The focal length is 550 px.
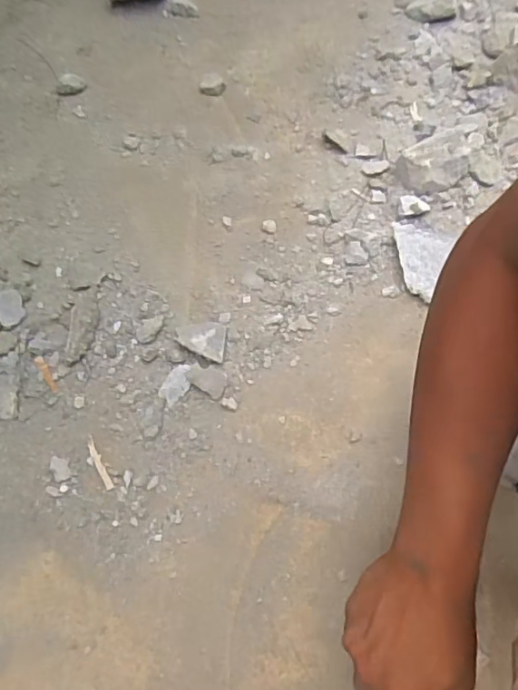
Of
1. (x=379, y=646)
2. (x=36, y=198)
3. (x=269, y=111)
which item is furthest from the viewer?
(x=269, y=111)

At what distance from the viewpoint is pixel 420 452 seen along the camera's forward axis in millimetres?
345

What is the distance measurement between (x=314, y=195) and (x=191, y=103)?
0.211 meters

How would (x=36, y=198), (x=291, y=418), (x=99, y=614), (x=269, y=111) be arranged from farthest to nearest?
(x=269, y=111)
(x=36, y=198)
(x=291, y=418)
(x=99, y=614)

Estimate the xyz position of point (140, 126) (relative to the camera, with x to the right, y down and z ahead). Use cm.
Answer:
(-14.9, -27.5, 70.3)

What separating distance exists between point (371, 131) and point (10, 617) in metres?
0.658

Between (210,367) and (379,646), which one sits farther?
(210,367)

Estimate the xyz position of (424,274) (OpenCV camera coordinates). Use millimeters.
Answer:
(179, -76, 596)

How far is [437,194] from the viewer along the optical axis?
64.2 cm

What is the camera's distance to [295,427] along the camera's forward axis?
0.539 metres

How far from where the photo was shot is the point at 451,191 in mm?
652

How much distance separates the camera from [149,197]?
65.6 centimetres

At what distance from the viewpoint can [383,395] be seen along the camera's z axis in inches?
21.71

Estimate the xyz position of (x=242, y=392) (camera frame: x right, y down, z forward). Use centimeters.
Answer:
(-1.6, 4.8, 55.1)

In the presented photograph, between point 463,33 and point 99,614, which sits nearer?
point 99,614

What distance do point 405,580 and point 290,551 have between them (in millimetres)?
168

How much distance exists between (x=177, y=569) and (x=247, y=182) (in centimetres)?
44.1

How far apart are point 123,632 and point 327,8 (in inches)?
32.83

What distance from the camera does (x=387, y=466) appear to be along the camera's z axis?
1.713 feet

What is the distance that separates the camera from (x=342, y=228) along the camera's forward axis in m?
0.640

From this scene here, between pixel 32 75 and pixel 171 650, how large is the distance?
2.353ft

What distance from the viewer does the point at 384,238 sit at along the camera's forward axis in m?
0.622
